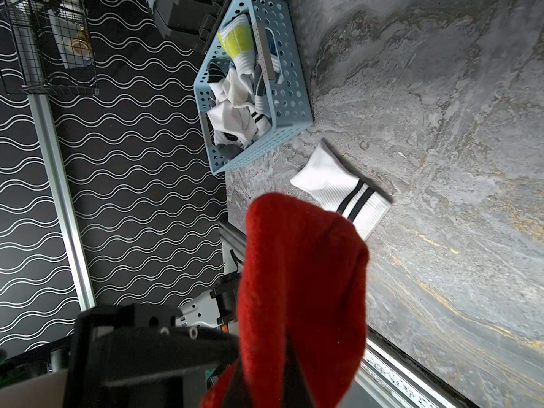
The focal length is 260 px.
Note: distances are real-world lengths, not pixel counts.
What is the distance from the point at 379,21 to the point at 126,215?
0.68m

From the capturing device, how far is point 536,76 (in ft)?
0.65

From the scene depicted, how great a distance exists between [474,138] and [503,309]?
5.99 inches

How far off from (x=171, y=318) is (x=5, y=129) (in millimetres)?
643

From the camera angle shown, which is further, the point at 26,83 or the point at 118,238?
the point at 118,238

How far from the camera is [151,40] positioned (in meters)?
0.64

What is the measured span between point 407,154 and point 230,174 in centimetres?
49.8

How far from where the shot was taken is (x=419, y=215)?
0.961 feet

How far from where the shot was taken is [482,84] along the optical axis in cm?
22.5

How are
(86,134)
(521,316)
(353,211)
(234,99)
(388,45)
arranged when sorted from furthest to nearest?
(86,134) > (234,99) > (353,211) > (388,45) > (521,316)

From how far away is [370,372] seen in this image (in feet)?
1.30

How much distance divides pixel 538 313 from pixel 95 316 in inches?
13.06

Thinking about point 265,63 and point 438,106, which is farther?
point 265,63

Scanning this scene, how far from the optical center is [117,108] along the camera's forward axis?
623 mm

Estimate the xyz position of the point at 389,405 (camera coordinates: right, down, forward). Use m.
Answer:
(0.170, 0.272, 0.377)

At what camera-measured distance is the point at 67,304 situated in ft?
2.11

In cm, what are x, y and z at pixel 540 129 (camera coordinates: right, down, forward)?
(21.1, -5.5, 20.1)

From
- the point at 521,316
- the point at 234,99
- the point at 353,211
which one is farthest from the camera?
the point at 234,99

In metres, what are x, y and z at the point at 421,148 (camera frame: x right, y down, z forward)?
(0.162, -0.057, 0.277)

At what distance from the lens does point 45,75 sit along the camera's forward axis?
53.2 centimetres

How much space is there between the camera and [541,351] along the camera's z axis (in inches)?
8.93

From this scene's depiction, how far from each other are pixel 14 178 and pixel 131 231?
0.852 ft
